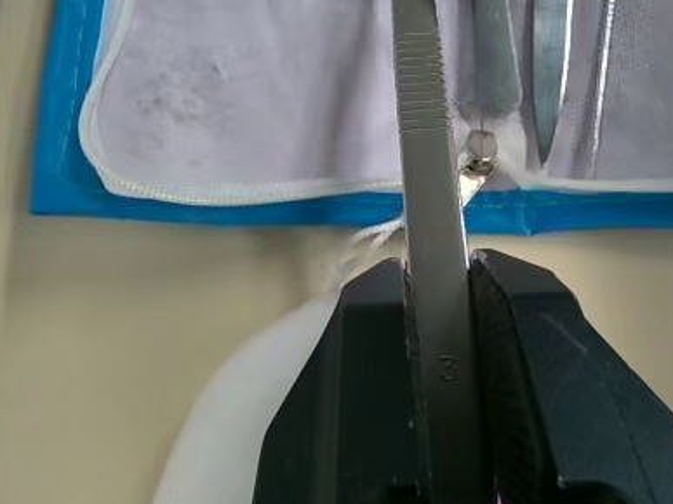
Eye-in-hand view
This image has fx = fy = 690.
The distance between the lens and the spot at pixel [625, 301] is 13 cm.
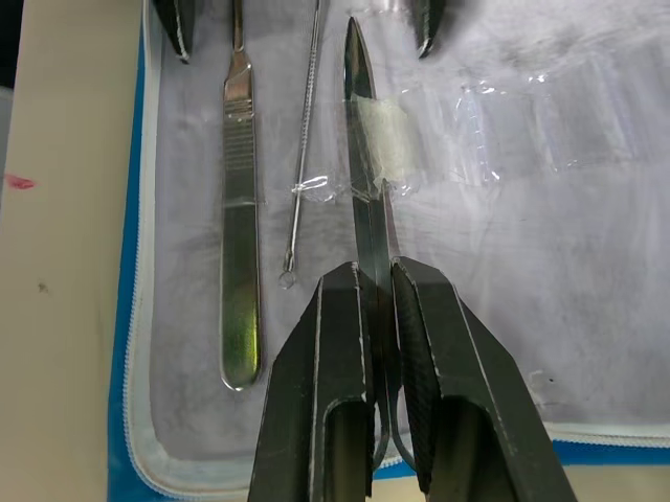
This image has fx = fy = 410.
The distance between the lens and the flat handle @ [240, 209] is 11 cm.
